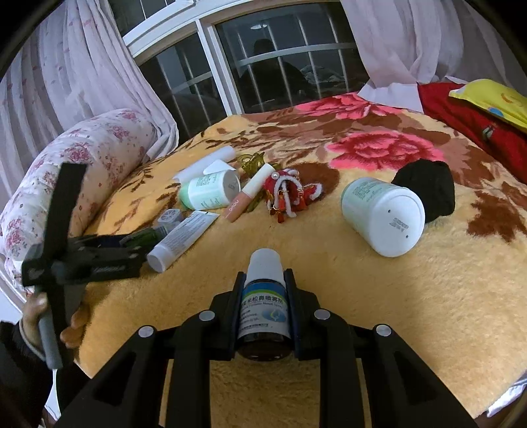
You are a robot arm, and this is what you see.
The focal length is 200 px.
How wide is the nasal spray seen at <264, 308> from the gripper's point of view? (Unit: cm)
2.2cm
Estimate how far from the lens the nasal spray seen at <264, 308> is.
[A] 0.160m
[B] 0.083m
B
